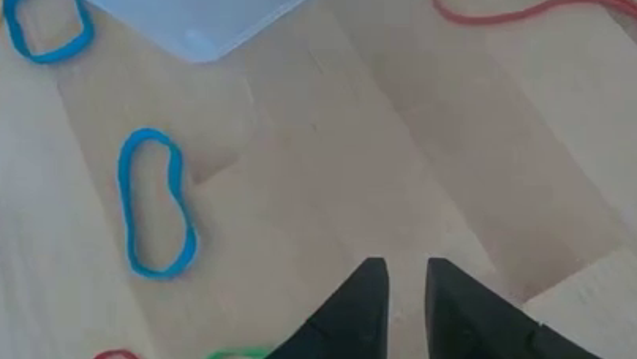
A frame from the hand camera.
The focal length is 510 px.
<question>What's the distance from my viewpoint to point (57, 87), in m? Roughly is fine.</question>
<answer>Roughly 0.28 m</answer>
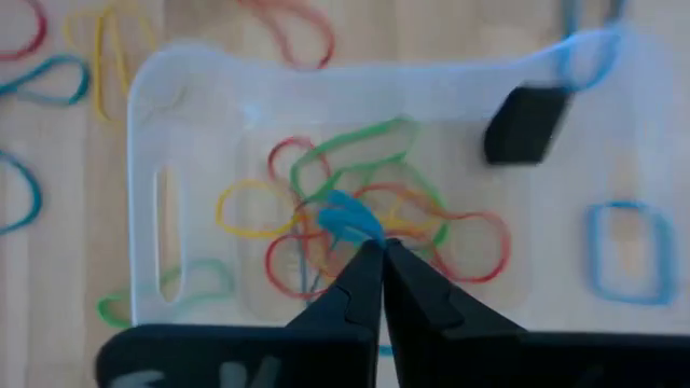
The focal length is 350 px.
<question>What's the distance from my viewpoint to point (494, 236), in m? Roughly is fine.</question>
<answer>Roughly 0.20 m</answer>
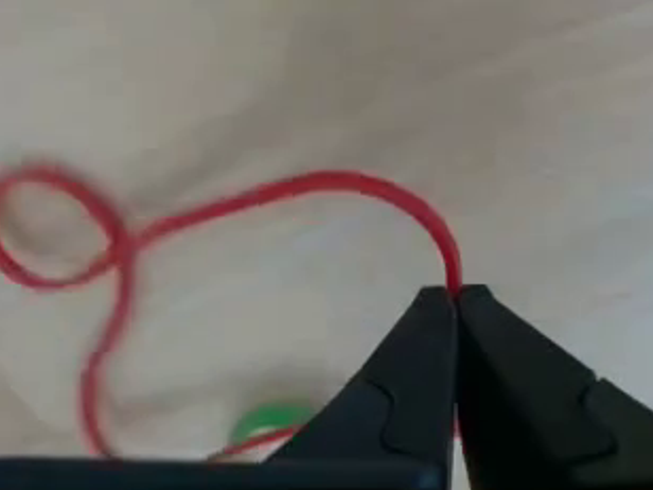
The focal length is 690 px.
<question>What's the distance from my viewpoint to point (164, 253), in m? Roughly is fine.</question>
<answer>Roughly 0.13 m</answer>
